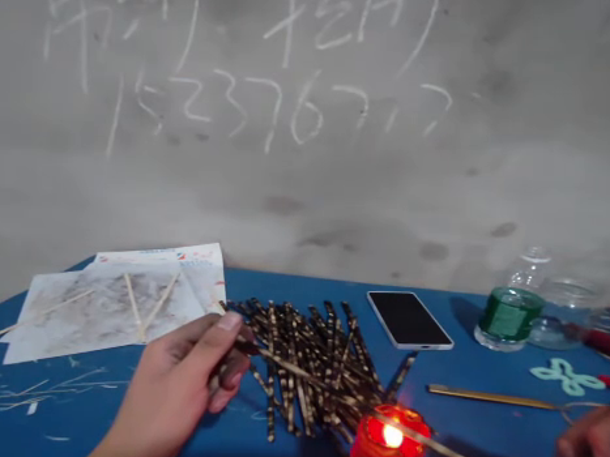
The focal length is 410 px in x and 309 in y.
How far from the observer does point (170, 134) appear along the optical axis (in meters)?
0.691

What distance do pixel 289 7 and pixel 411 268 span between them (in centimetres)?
55.7

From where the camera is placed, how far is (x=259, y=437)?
13.95 inches

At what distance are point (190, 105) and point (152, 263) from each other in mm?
364

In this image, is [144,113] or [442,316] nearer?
[442,316]

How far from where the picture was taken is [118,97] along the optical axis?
0.670 m

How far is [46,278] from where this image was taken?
25.36 inches

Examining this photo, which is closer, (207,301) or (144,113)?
(207,301)

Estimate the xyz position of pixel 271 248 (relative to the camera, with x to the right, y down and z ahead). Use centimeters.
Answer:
(-6.6, 5.3, 76.2)

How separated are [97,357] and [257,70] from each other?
0.562 meters

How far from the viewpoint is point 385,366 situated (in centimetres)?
47.3

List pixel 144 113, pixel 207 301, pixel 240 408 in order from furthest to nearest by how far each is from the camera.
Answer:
1. pixel 144 113
2. pixel 207 301
3. pixel 240 408

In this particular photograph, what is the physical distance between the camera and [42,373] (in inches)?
16.32

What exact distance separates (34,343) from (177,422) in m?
0.346

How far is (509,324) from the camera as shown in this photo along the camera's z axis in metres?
0.506

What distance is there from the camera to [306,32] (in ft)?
1.947

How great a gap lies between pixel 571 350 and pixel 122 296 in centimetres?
63.4

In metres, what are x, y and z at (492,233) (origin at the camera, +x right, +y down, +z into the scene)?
(0.309, 0.013, 0.693)

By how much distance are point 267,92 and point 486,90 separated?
0.311 metres

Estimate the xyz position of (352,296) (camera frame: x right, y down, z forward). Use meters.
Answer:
(0.077, 0.149, 0.667)

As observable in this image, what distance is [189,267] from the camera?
2.417 feet

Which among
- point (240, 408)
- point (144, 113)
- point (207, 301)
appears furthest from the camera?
point (144, 113)

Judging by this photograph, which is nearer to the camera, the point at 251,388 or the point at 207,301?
the point at 251,388
